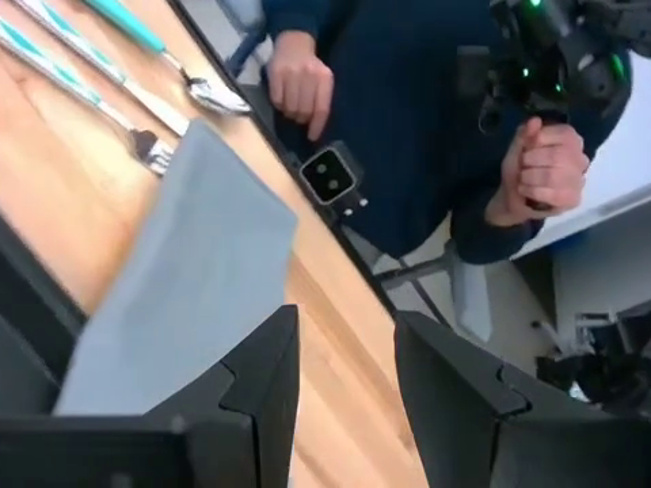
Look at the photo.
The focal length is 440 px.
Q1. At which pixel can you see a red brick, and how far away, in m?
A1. This image doesn't seem to have a red brick in it.

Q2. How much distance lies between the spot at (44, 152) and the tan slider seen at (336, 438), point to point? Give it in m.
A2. I'd need a view that shows the tan slider, and this one doesn't.

